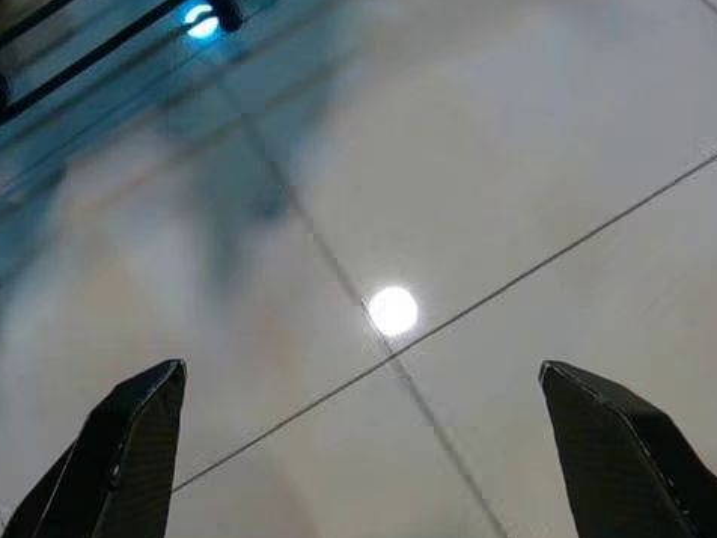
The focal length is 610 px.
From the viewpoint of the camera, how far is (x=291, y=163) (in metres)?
0.874

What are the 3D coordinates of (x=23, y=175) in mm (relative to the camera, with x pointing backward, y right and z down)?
(-948, -540, -151)

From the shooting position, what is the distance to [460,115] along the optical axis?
0.867 metres

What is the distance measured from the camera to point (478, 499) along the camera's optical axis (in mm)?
676

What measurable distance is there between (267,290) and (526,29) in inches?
20.66

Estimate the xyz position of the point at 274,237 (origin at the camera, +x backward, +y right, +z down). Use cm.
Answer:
(-84.1, -11.6, -4.4)

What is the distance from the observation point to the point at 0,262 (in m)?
0.890

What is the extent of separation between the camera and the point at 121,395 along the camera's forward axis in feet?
0.304

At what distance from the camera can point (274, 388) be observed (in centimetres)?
75.8

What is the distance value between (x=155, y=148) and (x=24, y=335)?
338mm

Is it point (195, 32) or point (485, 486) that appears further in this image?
point (195, 32)

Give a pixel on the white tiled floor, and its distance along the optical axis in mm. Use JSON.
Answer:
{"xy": [555, 140], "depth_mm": 848}

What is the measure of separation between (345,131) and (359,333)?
298mm

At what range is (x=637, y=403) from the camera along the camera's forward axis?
93mm

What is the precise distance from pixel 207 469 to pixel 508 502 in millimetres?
357

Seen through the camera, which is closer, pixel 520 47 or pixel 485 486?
pixel 485 486

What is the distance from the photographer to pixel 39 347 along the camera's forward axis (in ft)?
2.699

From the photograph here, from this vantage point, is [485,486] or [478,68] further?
[478,68]
